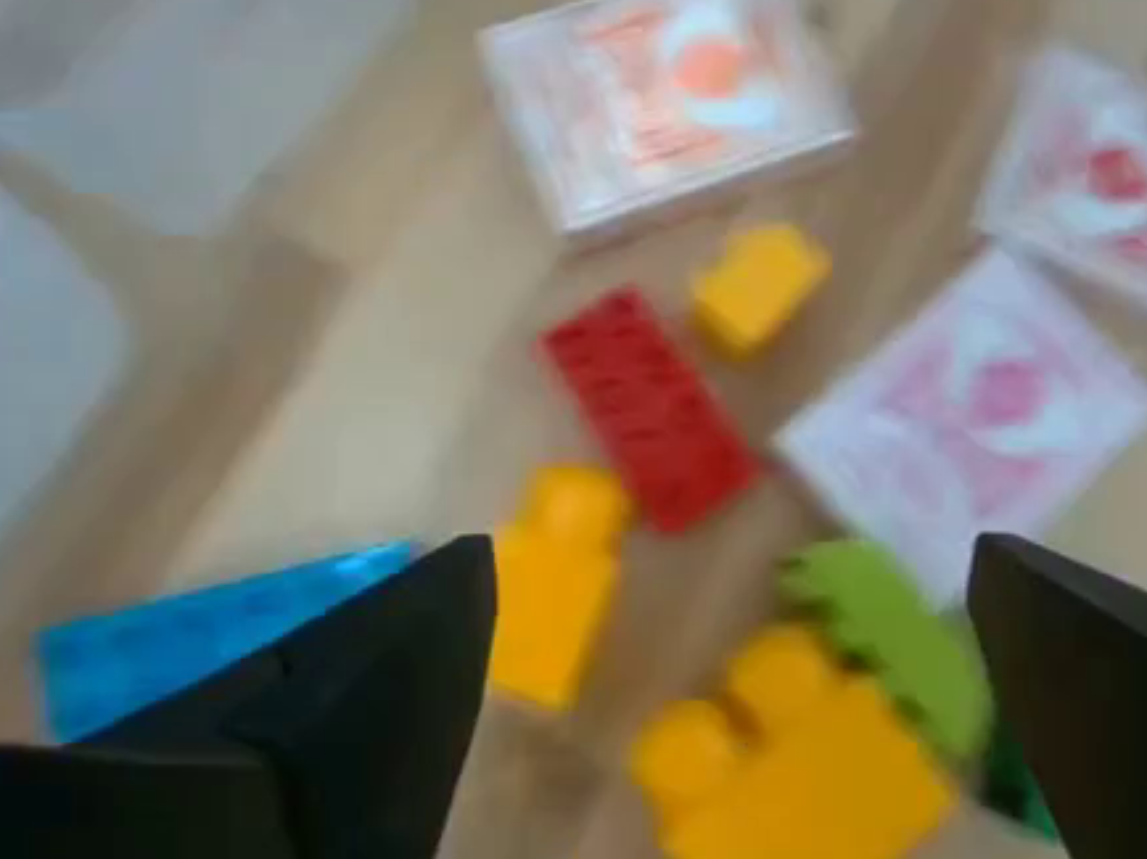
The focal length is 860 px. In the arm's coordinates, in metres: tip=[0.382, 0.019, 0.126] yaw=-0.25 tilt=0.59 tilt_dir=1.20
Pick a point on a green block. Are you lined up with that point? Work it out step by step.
Green block: pixel (849, 582)
Going straight down, the gripper lands at: (668, 603)
Gap right in the picture ≈ 0.042 m
Gap up in the picture ≈ 0.004 m
Picture right, in the arm's axes = (cos(yaw), sin(yaw)) = (cos(-0.25), sin(-0.25)) = (0.969, -0.247)
Picture up, in the arm's axes = (-sin(yaw), cos(yaw)) = (0.247, 0.969)
Move = gap right * picture right + gap up * picture up = 0.042 * (0.969, -0.247) + 0.004 * (0.247, 0.969) = (0.042, -0.006) m
New position = tip + move = (0.382, 0.019) + (0.042, -0.006) = (0.424, 0.013) m
Length of the move = sqrt(0.042^2 + (-0.006)^2) = 0.042 m
Lined up (within 0.02 m)? 0.042 >= 0.02, so no
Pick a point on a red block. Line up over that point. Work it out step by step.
Red block: pixel (659, 424)
Going straight down, the gripper lands at: (668, 603)
Gap right in the picture ≈ -0.005 m
Gap up in the picture ≈ 0.046 m
Picture right, in the arm's axes = (cos(yaw), sin(yaw)) = (cos(-0.25), sin(-0.25)) = (0.969, -0.247)
Picture up, in the arm's axes = (-sin(yaw), cos(yaw)) = (0.247, 0.969)
Move = gap right * picture right + gap up * picture up = -0.005 * (0.969, -0.247) + 0.046 * (0.247, 0.969) = (0.007, 0.046) m
New position = tip + move = (0.382, 0.019) + (0.007, 0.046) = (0.389, 0.065) m
Length of the move = sqrt(0.007^2 + 0.046^2) = 0.047 m
Already lined up (within 0.02 m)? 0.047 >= 0.02, so no
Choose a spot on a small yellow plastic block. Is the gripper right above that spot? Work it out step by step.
Small yellow plastic block: pixel (749, 294)
Going straight down, the gripper lands at: (668, 603)
Gap right in the picture ≈ 0.018 m
Gap up in the picture ≈ 0.078 m
Picture right, in the arm's axes = (cos(yaw), sin(yaw)) = (cos(-0.25), sin(-0.25)) = (0.969, -0.247)
Picture up, in the arm's axes = (-sin(yaw), cos(yaw)) = (0.247, 0.969)
Move = gap right * picture right + gap up * picture up = 0.018 * (0.969, -0.247) + 0.078 * (0.247, 0.969) = (0.037, 0.071) m
New position = tip + move = (0.382, 0.019) + (0.037, 0.071) = (0.419, 0.090) m
Length of the move = sqrt(0.037^2 + 0.071^2) = 0.080 m
Lined up (within 0.02 m)? 0.080 >= 0.02, so no
